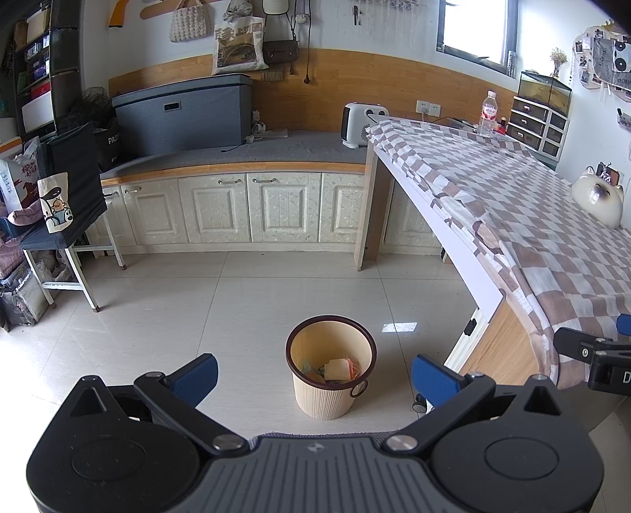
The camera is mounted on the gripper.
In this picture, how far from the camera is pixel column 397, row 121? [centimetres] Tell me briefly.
From the viewpoint of this photo, pixel column 397, row 121 is 85.6 cm away.
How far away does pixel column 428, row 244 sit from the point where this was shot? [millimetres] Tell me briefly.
From the lens, pixel column 428, row 244 is about 1494 mm away.
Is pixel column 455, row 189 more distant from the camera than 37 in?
no
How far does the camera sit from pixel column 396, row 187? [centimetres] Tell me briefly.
The estimated depth of pixel column 396, row 187 from the camera is 127.9 cm.
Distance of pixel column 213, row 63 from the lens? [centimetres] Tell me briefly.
The depth of pixel column 213, row 63 is 123.4 cm.
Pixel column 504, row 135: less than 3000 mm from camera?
yes
